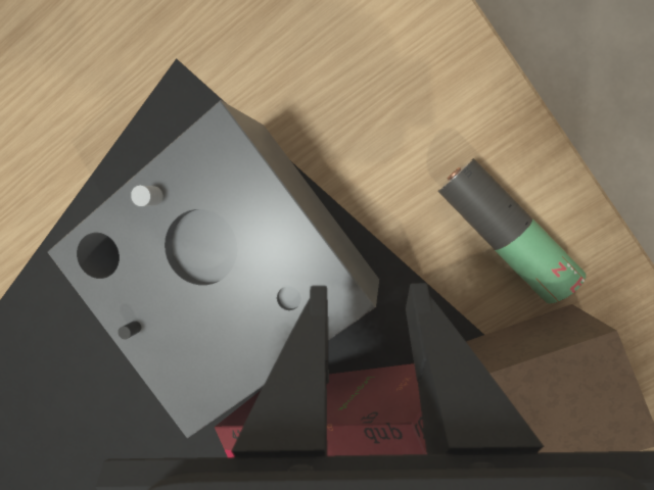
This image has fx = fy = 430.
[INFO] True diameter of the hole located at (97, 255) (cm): 2
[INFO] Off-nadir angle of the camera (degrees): 10
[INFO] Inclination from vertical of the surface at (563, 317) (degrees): 0
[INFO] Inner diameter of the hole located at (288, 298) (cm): 1
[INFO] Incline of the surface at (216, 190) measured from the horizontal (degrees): 0
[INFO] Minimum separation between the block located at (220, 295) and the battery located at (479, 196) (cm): 5
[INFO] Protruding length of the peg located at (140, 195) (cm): 1
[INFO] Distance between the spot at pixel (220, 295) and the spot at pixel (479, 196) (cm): 11
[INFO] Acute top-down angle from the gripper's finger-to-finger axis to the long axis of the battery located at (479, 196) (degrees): 47
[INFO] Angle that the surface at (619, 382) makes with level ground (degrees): 0
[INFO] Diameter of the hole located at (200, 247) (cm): 3
